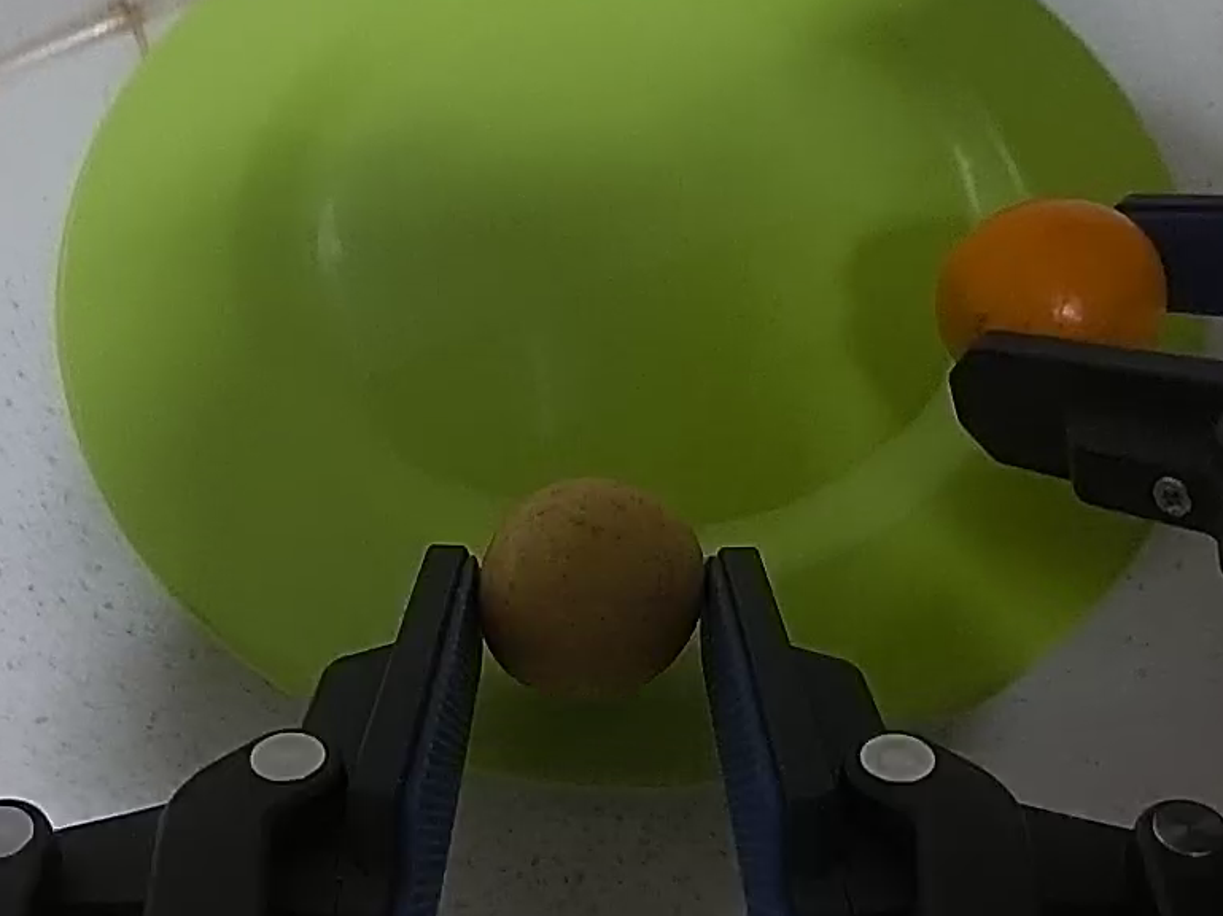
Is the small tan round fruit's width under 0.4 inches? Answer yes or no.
No.
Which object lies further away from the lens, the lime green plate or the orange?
The lime green plate is the more distant one.
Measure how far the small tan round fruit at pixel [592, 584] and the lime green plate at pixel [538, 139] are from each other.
That's roughly 5 inches.
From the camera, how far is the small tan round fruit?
Depth: 4 inches.
